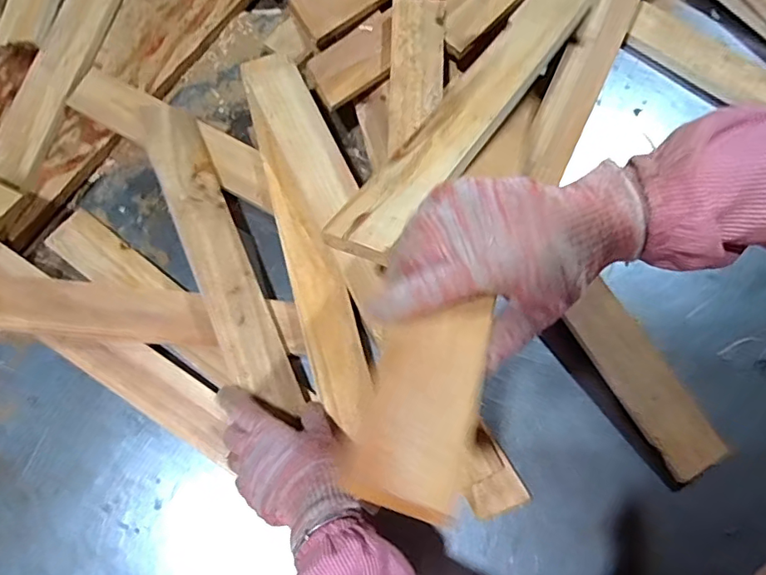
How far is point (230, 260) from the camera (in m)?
0.557
